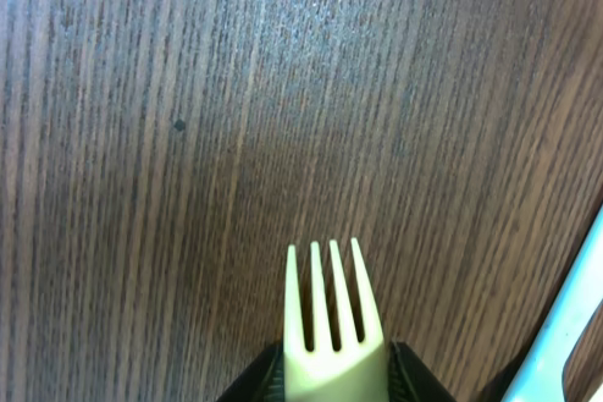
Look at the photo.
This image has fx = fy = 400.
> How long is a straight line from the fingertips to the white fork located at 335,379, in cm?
1.0
